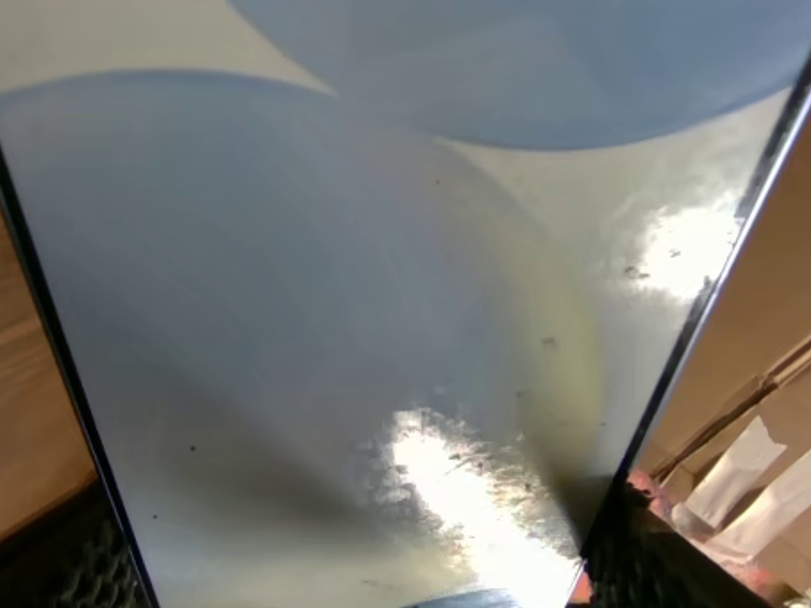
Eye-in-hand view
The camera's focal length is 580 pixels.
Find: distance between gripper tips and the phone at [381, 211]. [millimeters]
Approximately 56 mm
